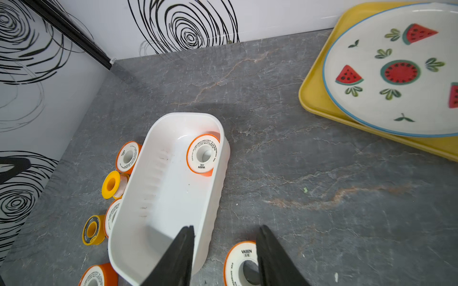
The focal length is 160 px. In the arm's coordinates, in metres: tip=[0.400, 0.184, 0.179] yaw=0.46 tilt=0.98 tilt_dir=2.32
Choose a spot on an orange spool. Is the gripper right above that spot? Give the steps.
Orange spool: at (237, 262)
Where the gripper would land: (269, 230)
Offset right in the image ≈ -0.041 m
Offset up in the image ≈ -0.036 m
Image right, in the arm's axes = (cos(yaw), sin(yaw)) = (cos(0.46), sin(0.46)) = (0.896, 0.444)
Image up, in the arm's axes = (-sin(yaw), cos(yaw)) = (-0.444, 0.896)
Move = offset right · image right + offset up · image up = -0.041 · (0.896, 0.444) + (-0.036) · (-0.444, 0.896) = (-0.021, -0.050) m
Target = tip + move = (0.400, 0.184) + (-0.021, -0.050) = (0.379, 0.134) m
Length of the move = √((-0.021)² + (-0.050)²) = 0.054 m
Lined up (within 0.02 m)? 0.054 ≥ 0.02, so no
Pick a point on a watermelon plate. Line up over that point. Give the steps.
Watermelon plate: at (396, 71)
Where the gripper would land: (269, 230)
Offset right in the image ≈ 0.204 m
Offset up in the image ≈ 0.193 m
Image right, in the arm's axes = (cos(yaw), sin(yaw)) = (cos(0.46), sin(0.46)) = (0.896, 0.444)
Image up, in the arm's axes = (-sin(yaw), cos(yaw)) = (-0.444, 0.896)
Move = offset right · image right + offset up · image up = 0.204 · (0.896, 0.444) + 0.193 · (-0.444, 0.896) = (0.097, 0.264) m
Target = tip + move = (0.400, 0.184) + (0.097, 0.264) = (0.497, 0.448) m
Length of the move = √(0.097² + 0.264²) = 0.281 m
Lined up to begin with (within 0.02 m)? 0.281 ≥ 0.02, so no
